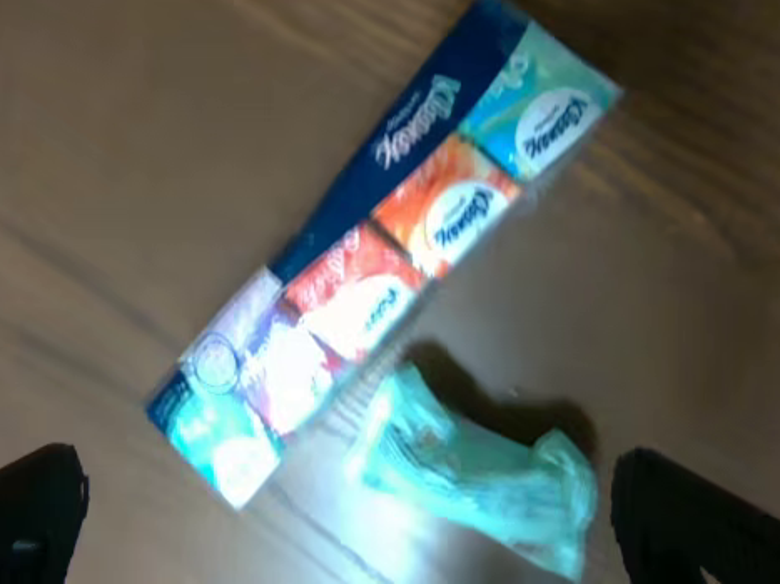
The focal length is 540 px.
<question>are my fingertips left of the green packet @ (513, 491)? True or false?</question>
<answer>True</answer>
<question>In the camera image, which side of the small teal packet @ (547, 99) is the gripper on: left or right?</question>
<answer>Left</answer>
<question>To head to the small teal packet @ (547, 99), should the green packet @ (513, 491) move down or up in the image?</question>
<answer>Up</answer>
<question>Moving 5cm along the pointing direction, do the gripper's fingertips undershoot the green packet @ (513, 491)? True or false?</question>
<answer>True</answer>
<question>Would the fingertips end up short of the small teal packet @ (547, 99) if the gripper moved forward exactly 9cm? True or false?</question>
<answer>True</answer>
